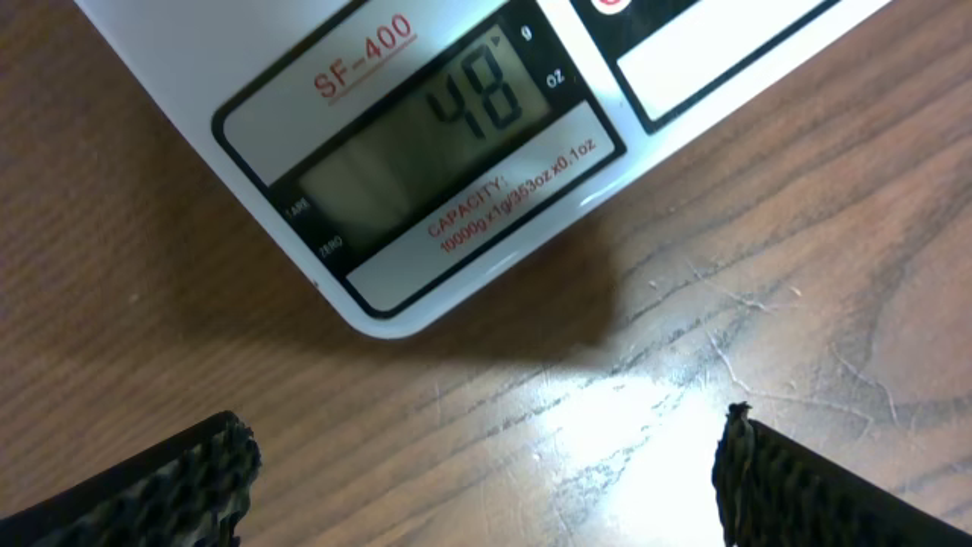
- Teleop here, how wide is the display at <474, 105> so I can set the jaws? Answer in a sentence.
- My estimate is 0.8 in.
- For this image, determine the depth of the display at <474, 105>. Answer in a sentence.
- I'd estimate 4.0 in.
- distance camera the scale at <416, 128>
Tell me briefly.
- Somewhere near 4.0 in.
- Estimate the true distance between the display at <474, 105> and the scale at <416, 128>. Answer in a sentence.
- That's roughly 0.5 in.
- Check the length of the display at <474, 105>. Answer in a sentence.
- I'd say 2.0 in.
